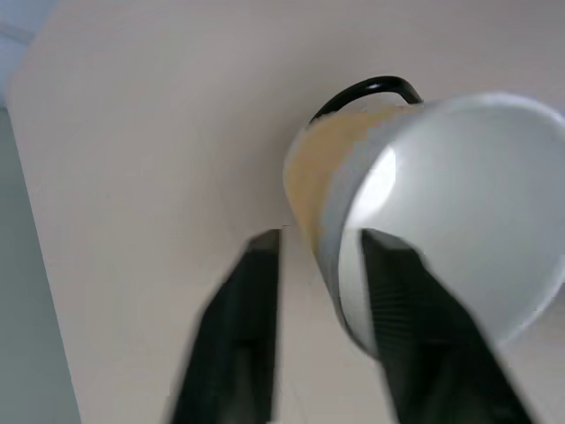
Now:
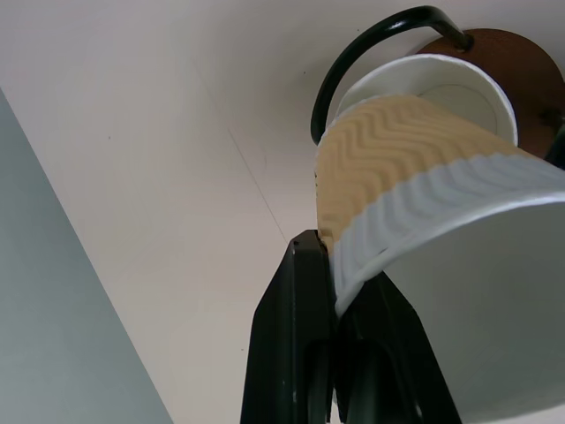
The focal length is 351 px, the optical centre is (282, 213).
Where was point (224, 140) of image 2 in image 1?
[218, 197]
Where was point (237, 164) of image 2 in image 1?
[227, 221]
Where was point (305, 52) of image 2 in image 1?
[300, 125]
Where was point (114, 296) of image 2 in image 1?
[76, 353]
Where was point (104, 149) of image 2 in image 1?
[101, 197]
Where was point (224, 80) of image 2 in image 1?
[226, 144]
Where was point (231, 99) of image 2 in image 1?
[230, 160]
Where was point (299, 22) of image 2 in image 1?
[297, 100]
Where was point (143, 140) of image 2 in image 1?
[141, 192]
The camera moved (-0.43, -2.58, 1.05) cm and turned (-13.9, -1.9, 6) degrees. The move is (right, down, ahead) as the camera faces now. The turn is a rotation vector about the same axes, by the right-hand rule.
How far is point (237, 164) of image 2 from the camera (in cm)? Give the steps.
In image 1: (227, 221)
Lens distortion: small
Corrected for the turn = (227, 221) rotated by (13.9, 1.9, -6) degrees = (234, 140)
Disparity in y = 140 − 164 = -24 px
Pixels from centre = 140 − 213 = -73 px
Depth = (focal length × move down − pixels from centre × move ahead) / disparity = (351 × (-2.58) − (-73) × 1.05) / (-24) = (-905.58 − (-76.65)) / (-24) = -828.93 / (-24) = 34.5 cm
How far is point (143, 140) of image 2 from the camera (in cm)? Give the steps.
In image 1: (141, 192)
Lens distortion: small
Corrected for the turn = (141, 192) rotated by (13.9, 1.9, -6) degrees = (143, 120)
Disparity in y = 120 − 140 = -20 px
Pixels from centre = 120 − 213 = -93 px
Depth = (focal length × move down − pixels from centre × move ahead) / disparity = (351 × (-2.58) − (-93) × 1.05) / (-20) = (-905.58 − (-97.65)) / (-20) = -807.93 / (-20) = 40.4 cm
